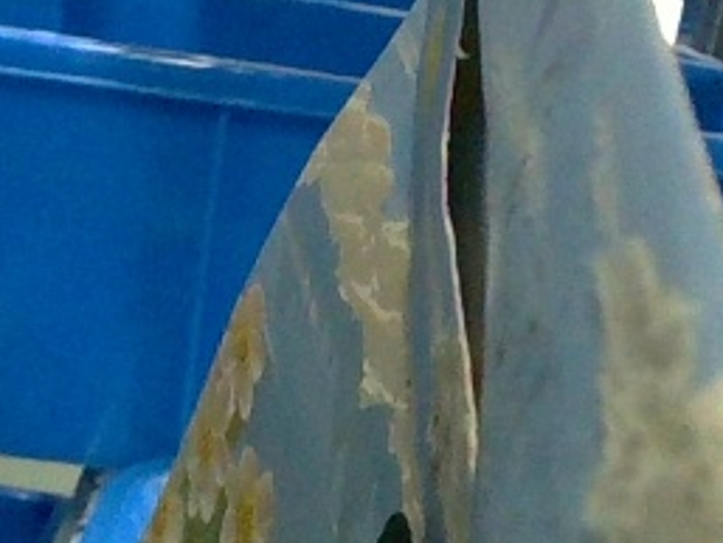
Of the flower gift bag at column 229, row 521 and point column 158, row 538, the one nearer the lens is the flower gift bag at column 229, row 521.
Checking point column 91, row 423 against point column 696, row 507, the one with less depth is point column 696, row 507.
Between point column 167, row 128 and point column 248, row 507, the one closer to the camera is point column 248, row 507.
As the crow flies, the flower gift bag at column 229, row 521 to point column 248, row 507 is 0.8 centimeters.
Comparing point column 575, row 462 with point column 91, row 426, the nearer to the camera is point column 575, row 462.
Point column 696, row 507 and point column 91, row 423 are 37.3 centimeters apart.
